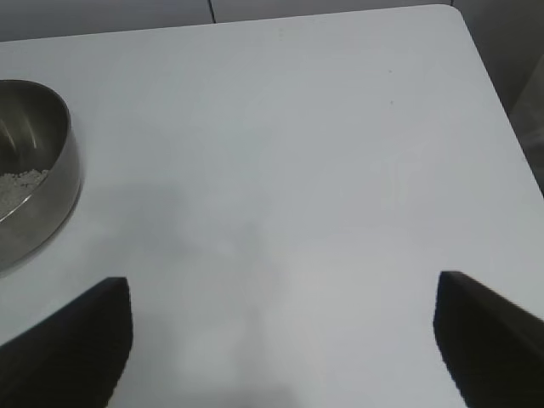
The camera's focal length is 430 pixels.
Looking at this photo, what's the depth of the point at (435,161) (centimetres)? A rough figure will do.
45cm.
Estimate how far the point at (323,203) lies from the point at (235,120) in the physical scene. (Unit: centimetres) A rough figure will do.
15cm.
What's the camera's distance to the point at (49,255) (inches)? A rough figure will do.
16in.
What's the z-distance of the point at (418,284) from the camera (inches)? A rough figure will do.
14in.
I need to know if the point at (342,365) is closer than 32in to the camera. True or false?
True.
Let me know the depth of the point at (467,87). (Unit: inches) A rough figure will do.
20in.
